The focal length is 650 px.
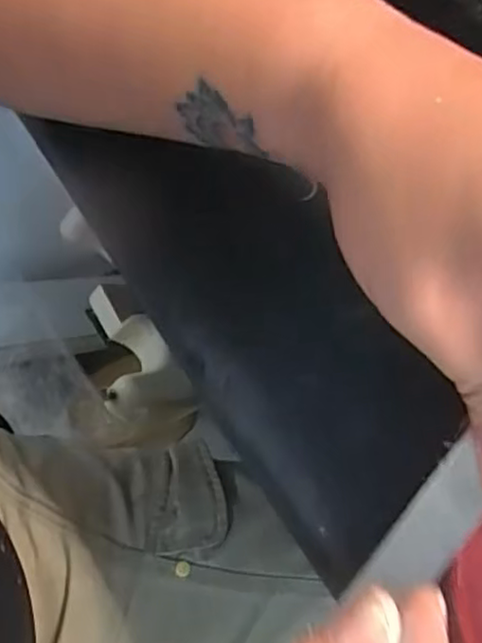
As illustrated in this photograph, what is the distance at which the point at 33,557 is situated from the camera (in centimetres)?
38.5

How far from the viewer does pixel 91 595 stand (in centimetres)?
37.9

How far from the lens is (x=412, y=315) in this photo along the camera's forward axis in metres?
0.176

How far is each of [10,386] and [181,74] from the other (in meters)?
0.675

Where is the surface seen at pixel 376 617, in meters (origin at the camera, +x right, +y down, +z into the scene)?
(0.037, 0.081, 0.168)

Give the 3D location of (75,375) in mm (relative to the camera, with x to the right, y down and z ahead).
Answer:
(-221, 78, 884)

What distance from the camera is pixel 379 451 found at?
244 mm

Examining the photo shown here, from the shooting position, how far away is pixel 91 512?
405mm

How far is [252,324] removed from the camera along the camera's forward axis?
0.875ft

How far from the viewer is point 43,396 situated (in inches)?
32.09

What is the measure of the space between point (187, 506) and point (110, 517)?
1.93 inches

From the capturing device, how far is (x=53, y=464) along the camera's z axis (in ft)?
1.433

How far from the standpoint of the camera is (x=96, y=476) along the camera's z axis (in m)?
0.430

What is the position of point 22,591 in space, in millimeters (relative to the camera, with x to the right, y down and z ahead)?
(-115, 144, 339)
